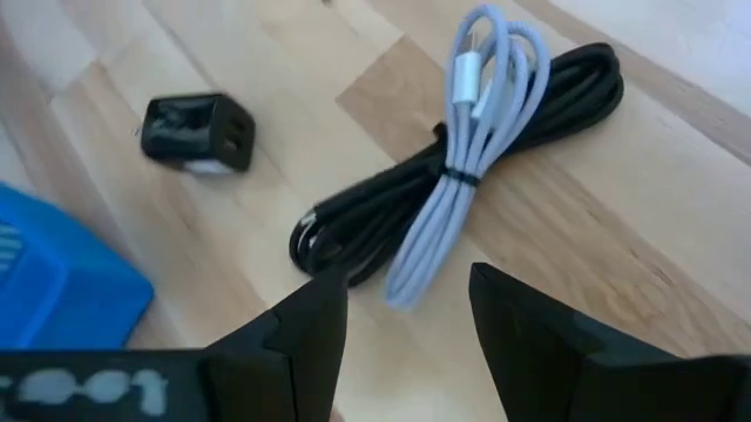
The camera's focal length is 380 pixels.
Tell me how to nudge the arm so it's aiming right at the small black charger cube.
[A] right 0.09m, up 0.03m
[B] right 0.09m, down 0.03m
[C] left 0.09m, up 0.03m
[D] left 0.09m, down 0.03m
[C] left 0.09m, up 0.03m
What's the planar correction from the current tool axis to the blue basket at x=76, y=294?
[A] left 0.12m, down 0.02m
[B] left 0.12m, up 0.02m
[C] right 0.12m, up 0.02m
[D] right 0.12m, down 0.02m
[A] left 0.12m, down 0.02m
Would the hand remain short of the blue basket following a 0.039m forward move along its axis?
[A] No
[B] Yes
[A] No
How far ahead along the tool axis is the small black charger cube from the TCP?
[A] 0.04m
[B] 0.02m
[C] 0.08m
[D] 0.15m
[C] 0.08m
